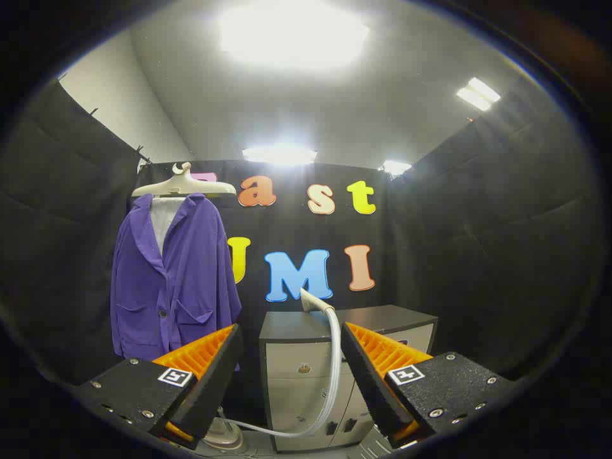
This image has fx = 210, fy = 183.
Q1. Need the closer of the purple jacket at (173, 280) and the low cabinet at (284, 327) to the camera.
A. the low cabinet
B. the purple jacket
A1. B

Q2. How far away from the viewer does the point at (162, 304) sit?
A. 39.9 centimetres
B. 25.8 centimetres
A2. A

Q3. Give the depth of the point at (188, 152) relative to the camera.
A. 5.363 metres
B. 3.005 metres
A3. B

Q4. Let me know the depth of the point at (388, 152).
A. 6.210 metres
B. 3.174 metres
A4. B

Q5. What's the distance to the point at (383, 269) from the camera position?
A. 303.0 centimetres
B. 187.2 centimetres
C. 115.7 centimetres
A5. C

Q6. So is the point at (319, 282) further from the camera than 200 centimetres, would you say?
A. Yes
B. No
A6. B

